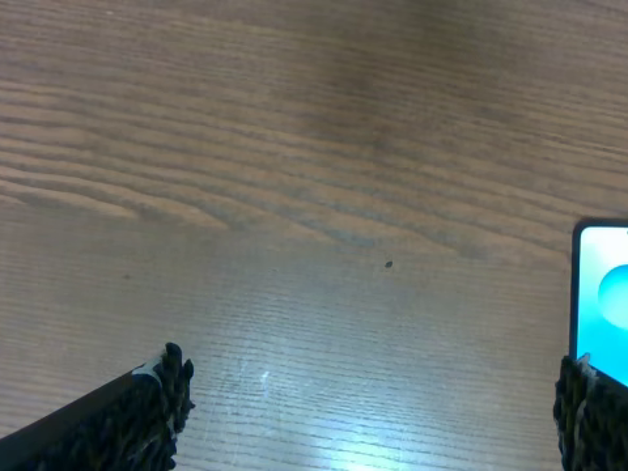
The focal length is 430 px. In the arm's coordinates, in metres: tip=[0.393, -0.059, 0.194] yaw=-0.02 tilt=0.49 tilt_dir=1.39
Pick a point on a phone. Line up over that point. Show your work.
Phone: at (627, 249)
Going straight down, the gripper lands at: (351, 291)
Gap right in the picture ~ 0.194 m
Gap up in the picture ~ 0.031 m
Picture right, in the arm's axes = (cos(yaw), sin(yaw)) = (cos(-0.02), sin(-0.02)) = (1.000, -0.020)
Picture up, in the arm's axes = (-sin(yaw), cos(yaw)) = (0.020, 1.000)
Move = gap right * picture right + gap up * picture up = 0.194 * (1.000, -0.020) + 0.031 * (0.020, 1.000) = (0.195, 0.027) m
New position = tip + move = (0.393, -0.059) + (0.195, 0.027) = (0.588, -0.032) m
Length of the move = sqrt(0.195**2 + 0.027**2) = 0.197 m
Lined up already (within 0.02 m)? 0.197 >= 0.02, so no
